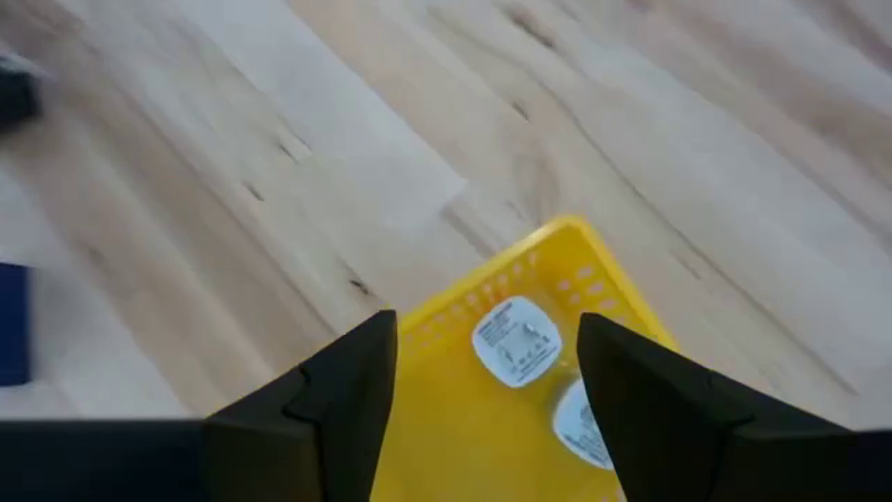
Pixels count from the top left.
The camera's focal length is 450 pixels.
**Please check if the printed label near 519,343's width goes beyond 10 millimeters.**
Yes.

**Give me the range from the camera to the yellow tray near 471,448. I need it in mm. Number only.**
202

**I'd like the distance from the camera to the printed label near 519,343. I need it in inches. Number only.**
7

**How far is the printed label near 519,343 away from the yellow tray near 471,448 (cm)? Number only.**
6

